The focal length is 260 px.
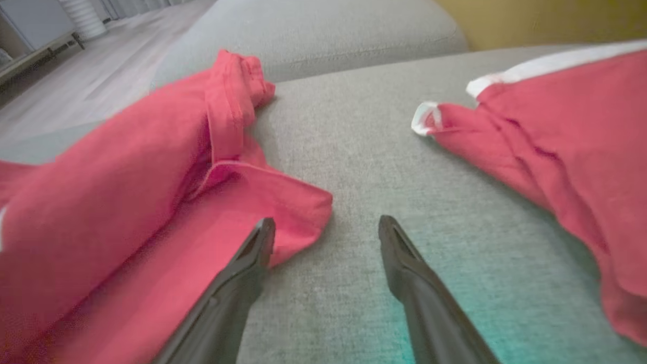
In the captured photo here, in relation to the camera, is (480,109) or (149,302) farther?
(480,109)

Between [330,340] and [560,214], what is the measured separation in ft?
0.327

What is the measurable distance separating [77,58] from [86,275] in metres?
2.901

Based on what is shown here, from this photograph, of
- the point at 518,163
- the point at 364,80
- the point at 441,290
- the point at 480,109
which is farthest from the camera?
the point at 364,80

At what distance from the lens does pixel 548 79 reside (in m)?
0.137

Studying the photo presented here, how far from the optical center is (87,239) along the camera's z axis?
0.307 feet

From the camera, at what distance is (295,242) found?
109 millimetres

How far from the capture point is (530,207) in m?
0.115

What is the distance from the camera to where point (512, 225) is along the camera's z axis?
0.361ft

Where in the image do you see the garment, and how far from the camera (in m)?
(119, 204), 0.104 m

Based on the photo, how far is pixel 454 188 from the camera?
0.128 meters

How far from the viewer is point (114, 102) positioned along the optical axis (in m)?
1.281

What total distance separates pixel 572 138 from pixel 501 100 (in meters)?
0.040

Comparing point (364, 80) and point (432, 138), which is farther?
point (364, 80)

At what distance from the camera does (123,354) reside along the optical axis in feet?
0.271

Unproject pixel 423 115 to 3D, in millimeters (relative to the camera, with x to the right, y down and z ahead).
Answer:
(58, -38, 153)

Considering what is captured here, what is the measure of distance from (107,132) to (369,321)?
0.139m

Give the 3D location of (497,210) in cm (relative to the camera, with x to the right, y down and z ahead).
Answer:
(8.0, 1.3, 11.6)
